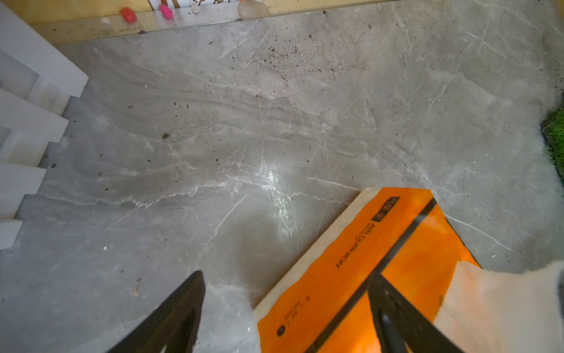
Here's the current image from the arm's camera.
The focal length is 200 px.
- What is the depth value of point (x=237, y=234) in millimeters? No need to be exact.
- About 177 millimeters
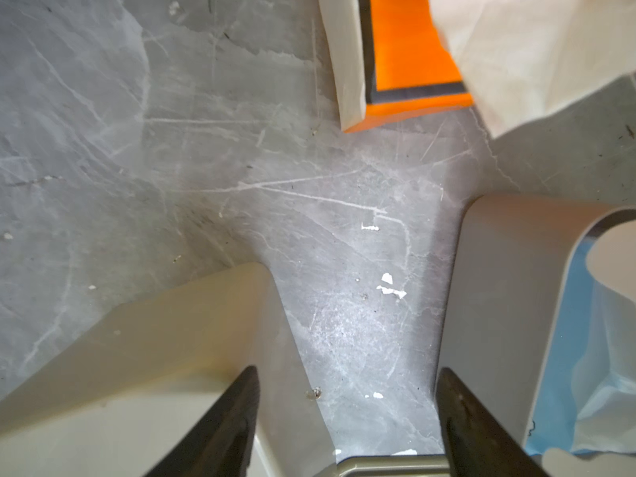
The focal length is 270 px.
- What is the depth value of point (x=112, y=299) in millimeters? No need to be exact.
- About 188 millimeters
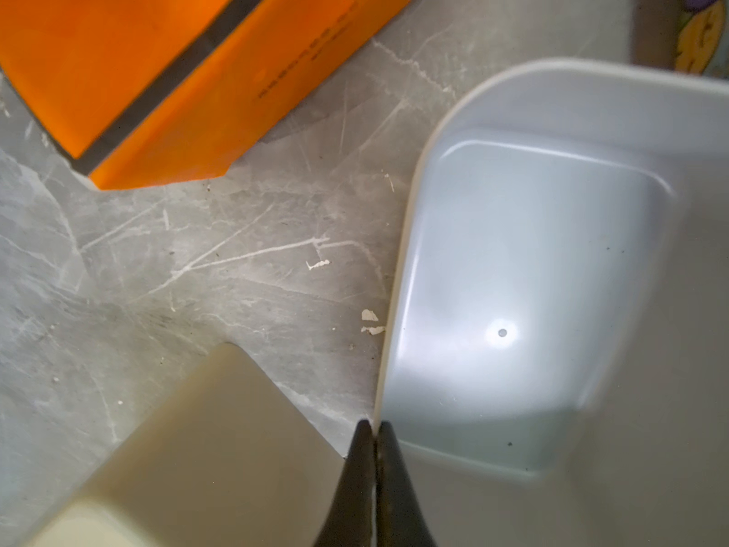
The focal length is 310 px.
- What is the depth value of point (x=480, y=69) in millimeters? No need to be exact.
- About 129 millimeters
